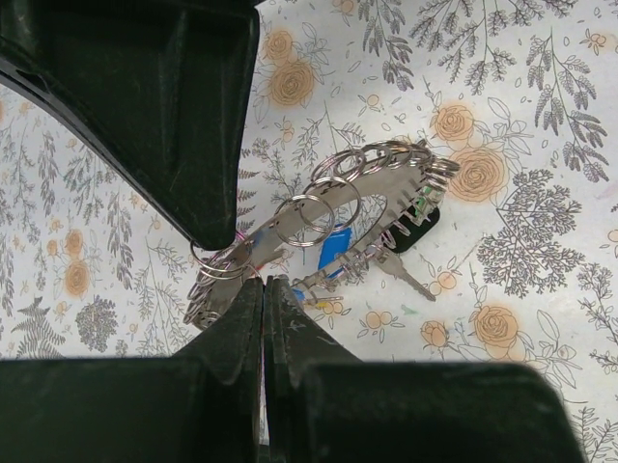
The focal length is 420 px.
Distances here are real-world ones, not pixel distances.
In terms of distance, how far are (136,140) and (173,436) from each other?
0.11 meters

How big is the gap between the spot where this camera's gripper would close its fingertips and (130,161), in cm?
6.3

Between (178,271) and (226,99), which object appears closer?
(226,99)

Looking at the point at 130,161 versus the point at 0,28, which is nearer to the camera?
the point at 0,28

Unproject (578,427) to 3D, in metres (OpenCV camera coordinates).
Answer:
(0.165, 0.121, 0.265)

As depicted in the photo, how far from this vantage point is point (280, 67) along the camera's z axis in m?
0.37

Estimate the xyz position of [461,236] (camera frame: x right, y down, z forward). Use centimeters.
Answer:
(10.7, 0.4, 30.2)

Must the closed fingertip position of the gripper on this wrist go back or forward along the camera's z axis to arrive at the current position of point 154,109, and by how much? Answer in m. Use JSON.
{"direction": "back", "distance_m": 0.024}

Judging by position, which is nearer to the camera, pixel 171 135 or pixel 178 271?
pixel 171 135

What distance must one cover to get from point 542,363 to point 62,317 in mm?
461

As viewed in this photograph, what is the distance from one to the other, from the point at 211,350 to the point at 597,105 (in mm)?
305

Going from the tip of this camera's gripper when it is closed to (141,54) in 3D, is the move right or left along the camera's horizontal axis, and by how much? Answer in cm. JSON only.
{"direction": "left", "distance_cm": 3.6}

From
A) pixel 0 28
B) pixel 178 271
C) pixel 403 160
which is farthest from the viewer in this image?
pixel 178 271

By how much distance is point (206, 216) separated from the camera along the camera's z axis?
0.468ft

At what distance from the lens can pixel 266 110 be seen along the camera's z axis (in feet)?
1.23

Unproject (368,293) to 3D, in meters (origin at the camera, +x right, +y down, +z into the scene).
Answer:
(0.045, 0.048, 0.322)

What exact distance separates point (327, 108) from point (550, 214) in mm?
183

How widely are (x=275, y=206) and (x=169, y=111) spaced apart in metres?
0.23

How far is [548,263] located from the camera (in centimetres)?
28.1

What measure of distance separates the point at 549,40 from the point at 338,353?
1.011 feet

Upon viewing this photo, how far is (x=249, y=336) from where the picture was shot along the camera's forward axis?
0.290ft

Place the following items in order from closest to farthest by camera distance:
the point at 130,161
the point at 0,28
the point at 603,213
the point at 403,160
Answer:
the point at 0,28 → the point at 130,161 → the point at 403,160 → the point at 603,213

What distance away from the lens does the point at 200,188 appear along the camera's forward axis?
13.9cm

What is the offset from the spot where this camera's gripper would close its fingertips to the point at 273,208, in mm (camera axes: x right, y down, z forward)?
(-17, -40, 211)

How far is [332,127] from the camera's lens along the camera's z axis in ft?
1.14

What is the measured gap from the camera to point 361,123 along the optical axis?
0.34 m

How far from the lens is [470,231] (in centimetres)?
30.1
